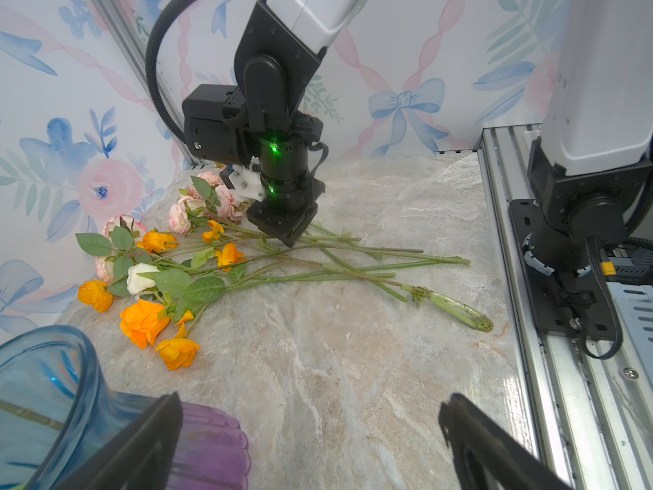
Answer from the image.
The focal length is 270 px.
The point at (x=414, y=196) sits 48.9 cm from the camera.
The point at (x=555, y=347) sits 30.5 cm from the camera.
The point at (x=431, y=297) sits 34.5 cm from the camera.
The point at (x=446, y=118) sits 57.3 cm from the camera.
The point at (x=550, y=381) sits 28.7 cm from the camera.
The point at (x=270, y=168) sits 28.4 cm from the camera.
